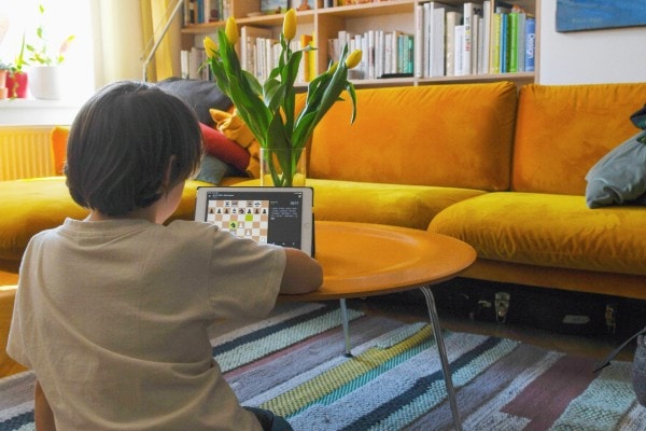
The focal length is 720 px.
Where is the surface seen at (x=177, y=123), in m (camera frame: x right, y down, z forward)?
(-0.17, -0.11, 0.86)

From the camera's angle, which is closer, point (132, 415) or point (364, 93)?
point (132, 415)

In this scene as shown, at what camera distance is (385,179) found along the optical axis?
2.98 metres

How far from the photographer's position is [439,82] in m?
3.67

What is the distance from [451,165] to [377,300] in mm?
616

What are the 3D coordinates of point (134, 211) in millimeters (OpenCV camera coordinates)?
(-231, -5, 885)

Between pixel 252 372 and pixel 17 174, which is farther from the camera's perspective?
pixel 17 174

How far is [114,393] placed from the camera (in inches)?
32.2

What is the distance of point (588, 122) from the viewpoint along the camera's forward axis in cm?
260

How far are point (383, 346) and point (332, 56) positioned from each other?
227 centimetres

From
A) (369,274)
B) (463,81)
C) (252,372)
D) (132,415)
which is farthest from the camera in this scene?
(463,81)

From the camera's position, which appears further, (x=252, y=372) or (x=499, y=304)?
(x=499, y=304)

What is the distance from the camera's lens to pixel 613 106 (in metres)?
2.58

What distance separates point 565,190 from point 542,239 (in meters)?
0.64

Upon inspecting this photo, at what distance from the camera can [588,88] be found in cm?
268

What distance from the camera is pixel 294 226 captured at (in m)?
1.34

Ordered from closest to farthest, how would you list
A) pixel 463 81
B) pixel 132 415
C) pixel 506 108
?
pixel 132 415, pixel 506 108, pixel 463 81

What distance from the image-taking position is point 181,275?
0.84m

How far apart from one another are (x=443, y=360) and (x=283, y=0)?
3.17m

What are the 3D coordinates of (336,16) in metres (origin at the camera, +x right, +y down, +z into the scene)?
(0.07, -1.10, 4.03)

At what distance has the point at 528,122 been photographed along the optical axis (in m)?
2.76

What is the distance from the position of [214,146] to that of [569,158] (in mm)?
1436

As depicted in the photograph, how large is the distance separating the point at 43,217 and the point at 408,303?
1245mm
